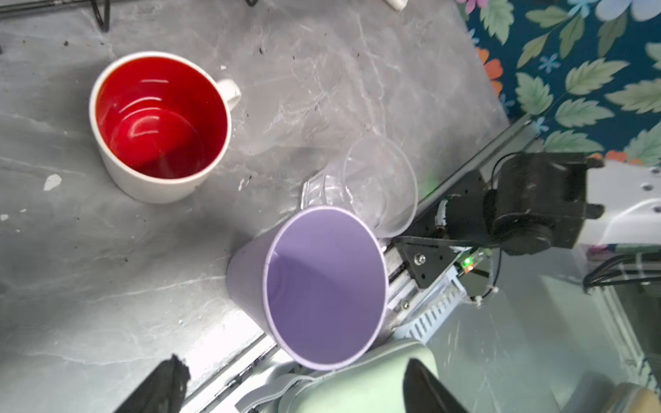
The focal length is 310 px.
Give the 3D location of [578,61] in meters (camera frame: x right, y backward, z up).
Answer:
(0.387, -0.539, 0.216)

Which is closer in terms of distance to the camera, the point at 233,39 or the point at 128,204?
the point at 128,204

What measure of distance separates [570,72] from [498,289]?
0.36 meters

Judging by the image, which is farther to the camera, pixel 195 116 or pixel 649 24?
pixel 649 24

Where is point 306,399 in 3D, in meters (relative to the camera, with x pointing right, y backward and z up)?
(-0.021, -0.246, -0.144)

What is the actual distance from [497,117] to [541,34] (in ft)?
0.47

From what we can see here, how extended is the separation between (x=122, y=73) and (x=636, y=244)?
0.42 meters

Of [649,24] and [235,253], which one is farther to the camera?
[649,24]

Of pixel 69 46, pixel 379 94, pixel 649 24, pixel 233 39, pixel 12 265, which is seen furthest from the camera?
pixel 649 24

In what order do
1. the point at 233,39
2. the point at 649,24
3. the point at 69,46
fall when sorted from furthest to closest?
the point at 649,24, the point at 233,39, the point at 69,46

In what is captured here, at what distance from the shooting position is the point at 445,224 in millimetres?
410

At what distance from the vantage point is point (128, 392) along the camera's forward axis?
0.712 ft

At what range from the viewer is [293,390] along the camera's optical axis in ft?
0.82

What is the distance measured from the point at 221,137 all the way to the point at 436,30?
433 millimetres

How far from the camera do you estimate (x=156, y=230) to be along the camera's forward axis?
243mm

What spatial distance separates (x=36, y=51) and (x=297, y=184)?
24.1 centimetres

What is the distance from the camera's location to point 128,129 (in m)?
0.23

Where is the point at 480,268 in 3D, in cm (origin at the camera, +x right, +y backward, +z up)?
(20.4, -45.7, -8.1)

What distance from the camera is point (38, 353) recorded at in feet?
0.63

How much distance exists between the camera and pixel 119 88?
0.621 feet

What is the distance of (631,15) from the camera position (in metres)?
0.48

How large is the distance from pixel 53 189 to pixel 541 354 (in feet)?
2.11

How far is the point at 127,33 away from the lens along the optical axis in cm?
25.1
